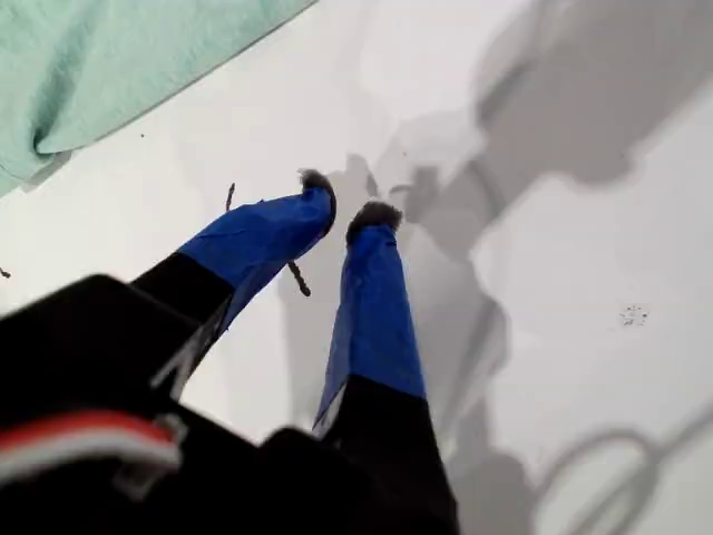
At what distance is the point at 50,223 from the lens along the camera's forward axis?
26.0 cm

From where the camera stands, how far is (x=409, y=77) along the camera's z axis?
0.185m

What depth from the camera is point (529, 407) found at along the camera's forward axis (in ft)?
0.608

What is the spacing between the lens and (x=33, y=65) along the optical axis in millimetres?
235

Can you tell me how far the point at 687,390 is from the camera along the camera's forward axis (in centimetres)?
16.7

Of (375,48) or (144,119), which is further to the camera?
(144,119)

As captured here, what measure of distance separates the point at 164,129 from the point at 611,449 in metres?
0.205

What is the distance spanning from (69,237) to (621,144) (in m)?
0.232

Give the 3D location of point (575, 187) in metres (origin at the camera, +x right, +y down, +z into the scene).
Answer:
(0.069, -0.025, 0.170)

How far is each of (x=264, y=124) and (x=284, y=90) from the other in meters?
0.015

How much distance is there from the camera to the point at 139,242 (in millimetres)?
240

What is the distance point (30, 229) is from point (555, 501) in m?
0.257

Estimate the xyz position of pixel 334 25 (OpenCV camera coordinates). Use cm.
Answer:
(-0.6, -8.5, 19.3)

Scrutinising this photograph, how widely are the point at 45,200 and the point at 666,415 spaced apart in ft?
0.885

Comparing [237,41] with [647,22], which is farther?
[237,41]

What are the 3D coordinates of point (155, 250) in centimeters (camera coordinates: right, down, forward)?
(-8.5, -0.7, 23.7)

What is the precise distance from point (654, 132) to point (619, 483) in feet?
0.363

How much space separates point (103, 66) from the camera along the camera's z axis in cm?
22.6

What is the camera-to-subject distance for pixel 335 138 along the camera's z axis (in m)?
0.198

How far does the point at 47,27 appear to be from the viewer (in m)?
0.231
